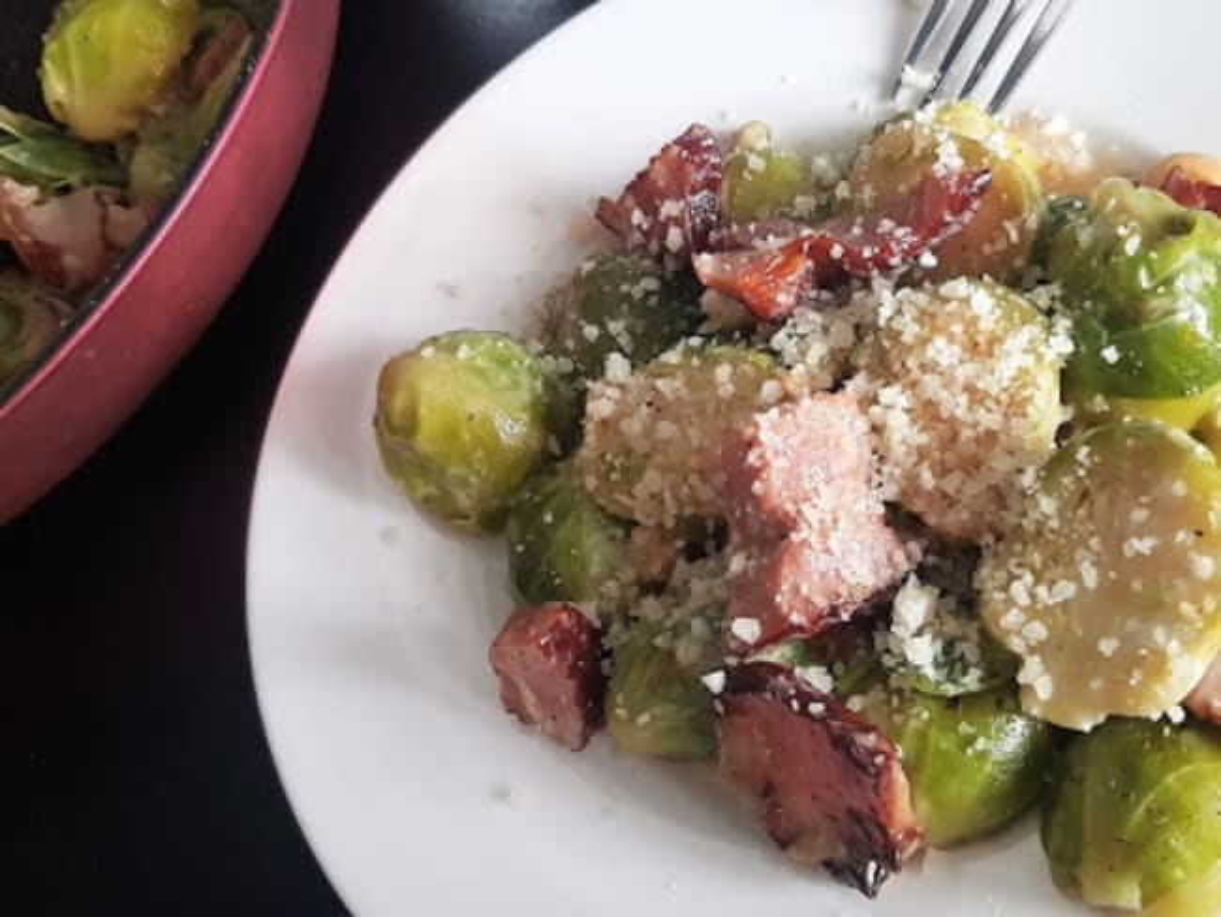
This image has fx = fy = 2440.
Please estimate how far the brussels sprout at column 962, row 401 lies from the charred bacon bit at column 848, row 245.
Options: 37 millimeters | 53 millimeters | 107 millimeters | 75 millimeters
37 millimeters

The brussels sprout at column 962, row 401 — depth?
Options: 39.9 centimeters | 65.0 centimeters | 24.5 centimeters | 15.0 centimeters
39.9 centimeters

